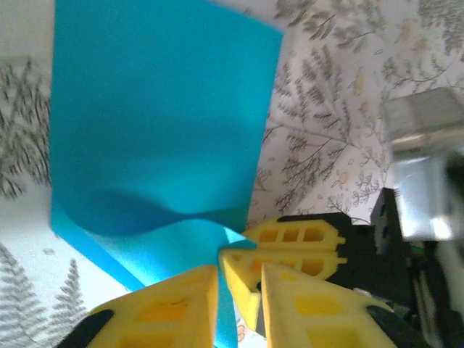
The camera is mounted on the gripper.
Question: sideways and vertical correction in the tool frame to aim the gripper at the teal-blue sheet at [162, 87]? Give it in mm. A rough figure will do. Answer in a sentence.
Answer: The sideways and vertical offset from the gripper's axis to the teal-blue sheet at [162, 87] is 33 mm left and 53 mm up.

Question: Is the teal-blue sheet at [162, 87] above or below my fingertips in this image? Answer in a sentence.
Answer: In the image, the teal-blue sheet at [162, 87] is above the fingertips.

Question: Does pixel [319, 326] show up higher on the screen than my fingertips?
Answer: No.

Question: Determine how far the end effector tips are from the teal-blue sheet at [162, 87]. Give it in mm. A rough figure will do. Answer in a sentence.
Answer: Distance from the claw tips to the teal-blue sheet at [162, 87] is estimated at 83 mm.

